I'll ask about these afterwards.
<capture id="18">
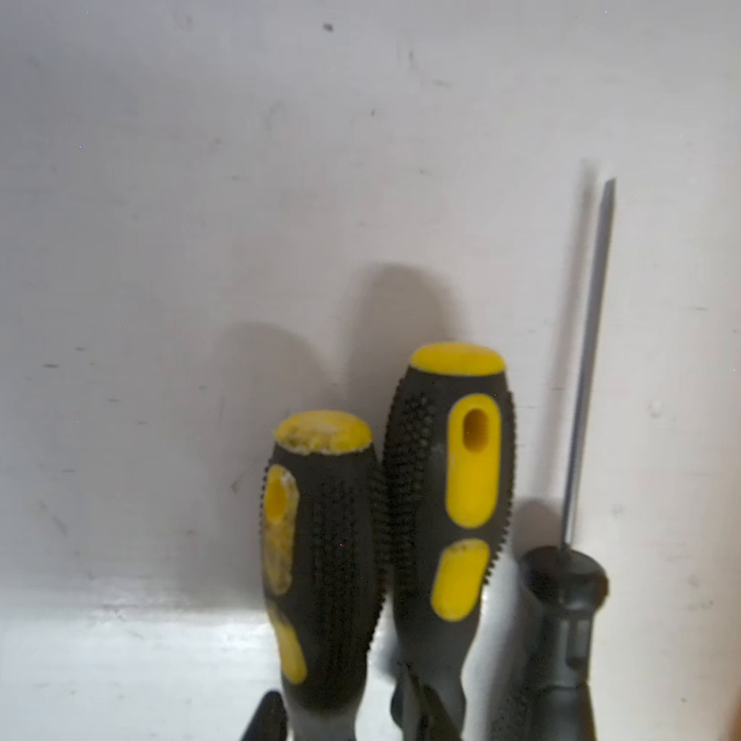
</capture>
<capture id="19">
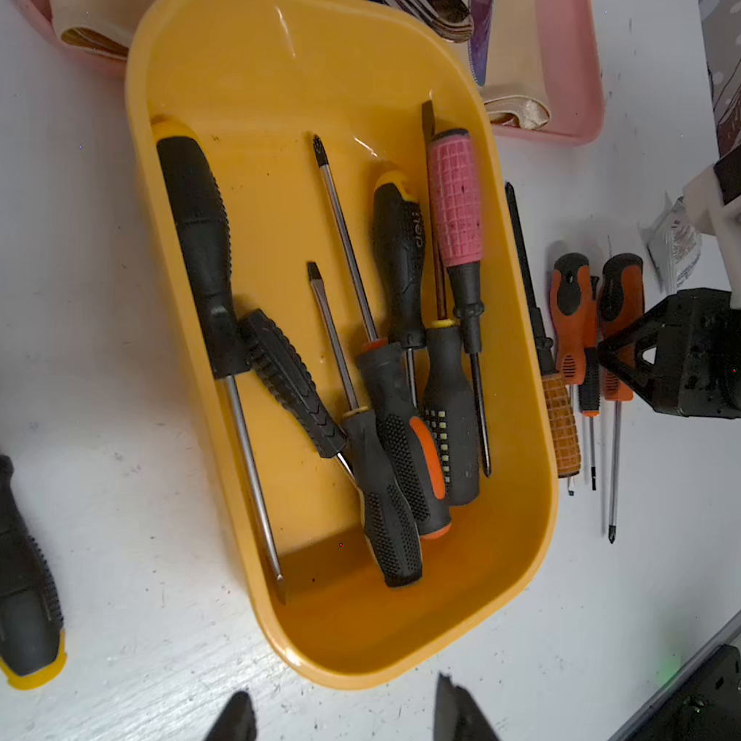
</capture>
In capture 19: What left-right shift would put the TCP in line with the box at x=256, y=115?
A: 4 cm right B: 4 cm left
B
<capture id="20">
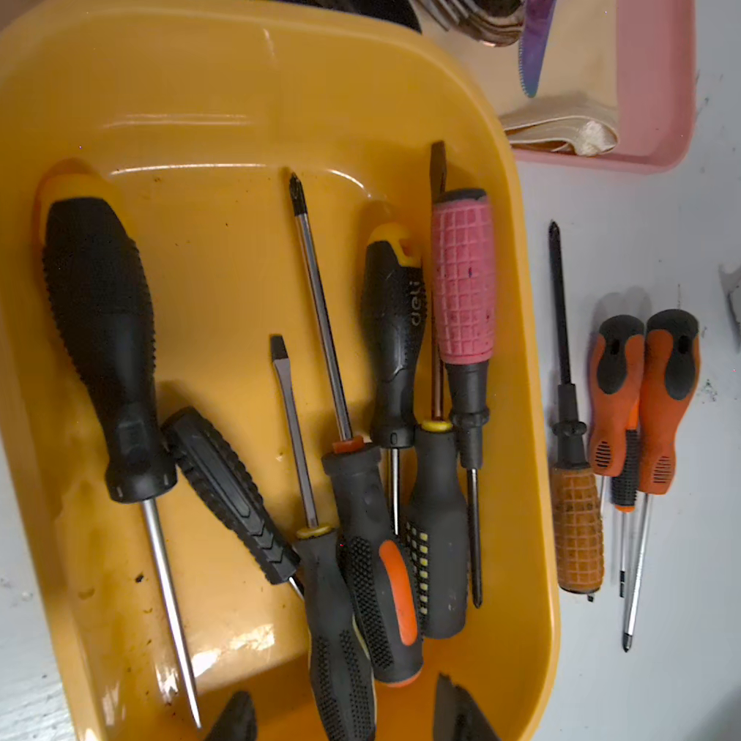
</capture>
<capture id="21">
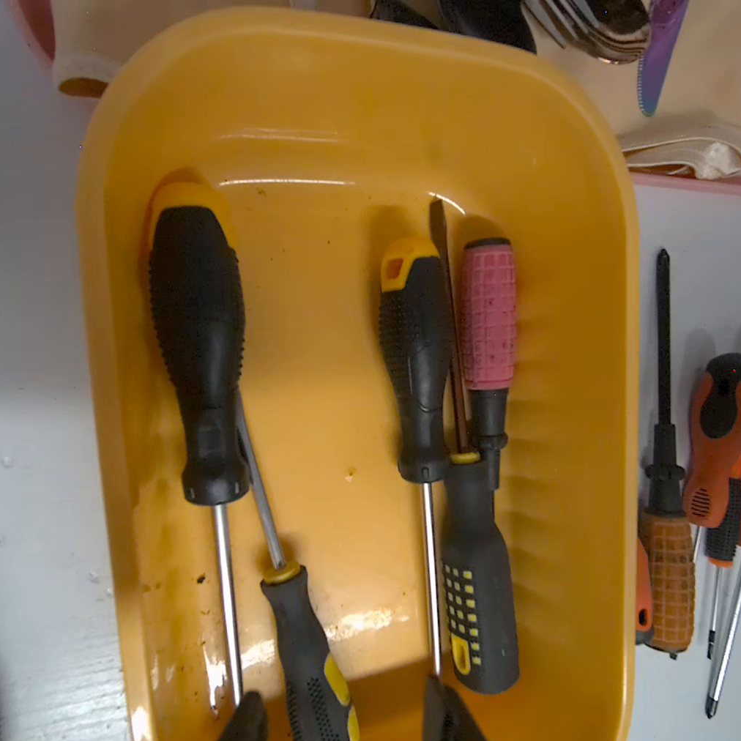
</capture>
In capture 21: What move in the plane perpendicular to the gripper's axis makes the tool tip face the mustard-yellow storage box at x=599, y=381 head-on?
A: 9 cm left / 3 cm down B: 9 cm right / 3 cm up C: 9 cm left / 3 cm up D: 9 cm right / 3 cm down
B
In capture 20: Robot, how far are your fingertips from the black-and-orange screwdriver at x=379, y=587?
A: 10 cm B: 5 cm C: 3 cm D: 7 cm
A
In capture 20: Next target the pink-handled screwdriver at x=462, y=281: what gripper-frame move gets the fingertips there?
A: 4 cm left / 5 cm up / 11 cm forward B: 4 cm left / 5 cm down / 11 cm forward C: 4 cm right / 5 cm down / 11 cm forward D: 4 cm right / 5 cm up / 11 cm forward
D
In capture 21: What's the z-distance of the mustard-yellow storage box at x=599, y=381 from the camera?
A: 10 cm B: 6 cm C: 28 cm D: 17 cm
D
